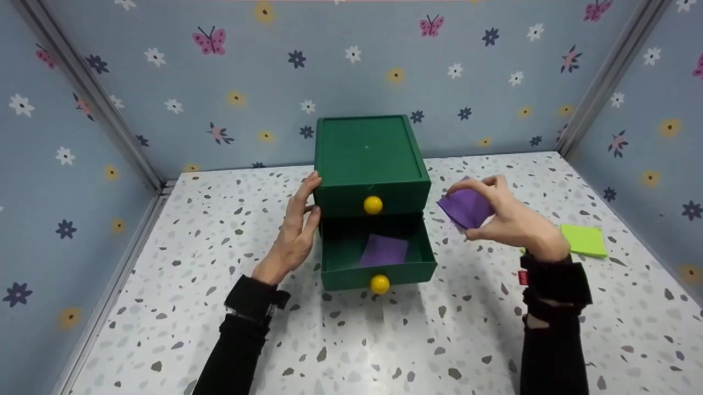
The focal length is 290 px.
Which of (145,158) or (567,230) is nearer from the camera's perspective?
(567,230)

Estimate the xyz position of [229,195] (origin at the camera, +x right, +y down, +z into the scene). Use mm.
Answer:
(-338, -16, 750)

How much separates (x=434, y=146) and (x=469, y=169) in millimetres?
119

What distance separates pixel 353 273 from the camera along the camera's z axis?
46.7cm

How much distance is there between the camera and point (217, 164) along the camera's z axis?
810 millimetres

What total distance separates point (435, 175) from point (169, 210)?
0.69 metres

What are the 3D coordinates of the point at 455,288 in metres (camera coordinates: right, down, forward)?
(0.187, 0.171, 0.566)

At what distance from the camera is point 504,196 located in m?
0.41

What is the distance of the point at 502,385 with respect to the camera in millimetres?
455

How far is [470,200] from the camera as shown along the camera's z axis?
469mm

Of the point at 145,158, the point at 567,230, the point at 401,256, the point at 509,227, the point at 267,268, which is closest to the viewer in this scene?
the point at 509,227

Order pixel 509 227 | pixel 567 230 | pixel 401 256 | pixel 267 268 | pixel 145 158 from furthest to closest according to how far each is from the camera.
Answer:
pixel 145 158 → pixel 567 230 → pixel 401 256 → pixel 267 268 → pixel 509 227

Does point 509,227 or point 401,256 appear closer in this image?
point 509,227

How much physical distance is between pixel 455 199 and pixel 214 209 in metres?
0.57

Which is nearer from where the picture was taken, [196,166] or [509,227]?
[509,227]

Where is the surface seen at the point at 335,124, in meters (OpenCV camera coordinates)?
(-0.047, -0.151, 0.567)

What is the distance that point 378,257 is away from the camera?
1.678ft

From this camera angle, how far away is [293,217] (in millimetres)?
447

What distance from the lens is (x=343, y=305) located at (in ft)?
1.79

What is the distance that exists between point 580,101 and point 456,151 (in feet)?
1.14

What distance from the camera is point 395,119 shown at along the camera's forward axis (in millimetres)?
580

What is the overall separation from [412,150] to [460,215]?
137mm

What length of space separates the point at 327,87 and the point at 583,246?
66.9cm
